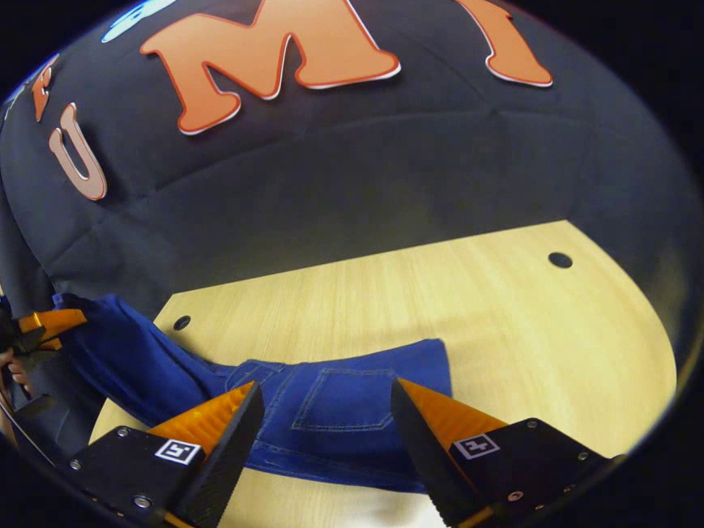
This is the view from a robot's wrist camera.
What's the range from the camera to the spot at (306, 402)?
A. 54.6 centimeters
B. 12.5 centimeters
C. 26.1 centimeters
C
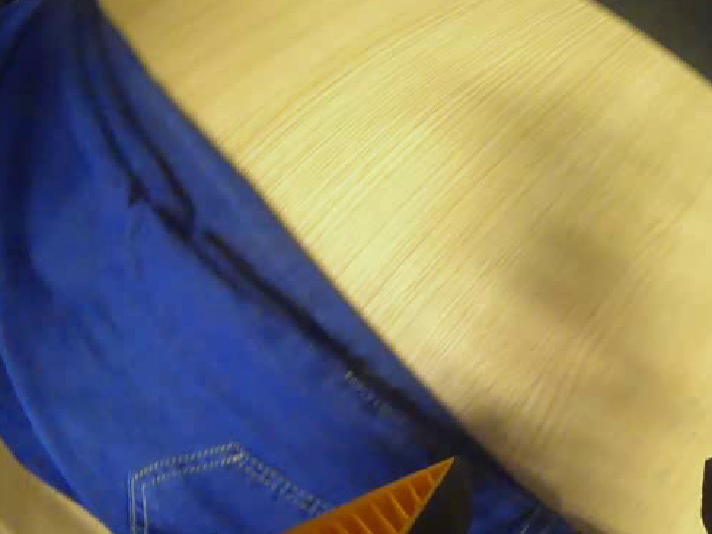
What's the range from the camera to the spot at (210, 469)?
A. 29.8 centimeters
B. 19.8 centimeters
B
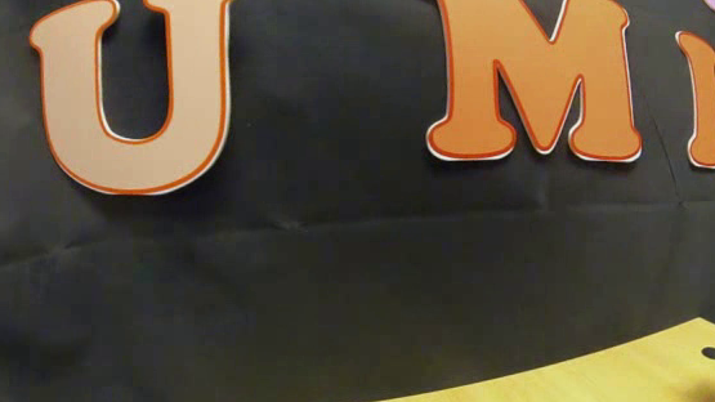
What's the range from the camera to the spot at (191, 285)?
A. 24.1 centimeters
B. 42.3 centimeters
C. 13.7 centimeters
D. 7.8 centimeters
A
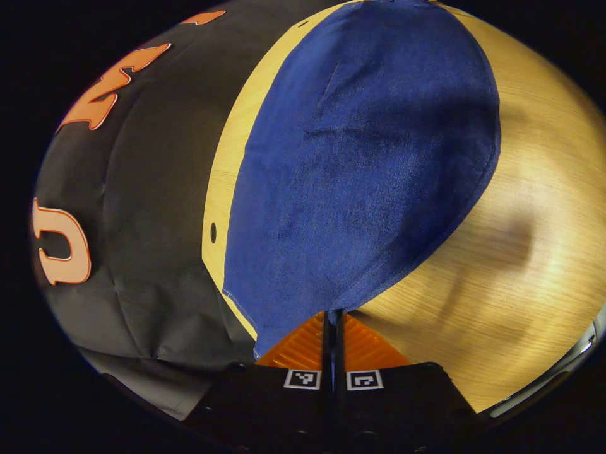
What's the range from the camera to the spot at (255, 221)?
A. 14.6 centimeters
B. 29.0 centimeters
B
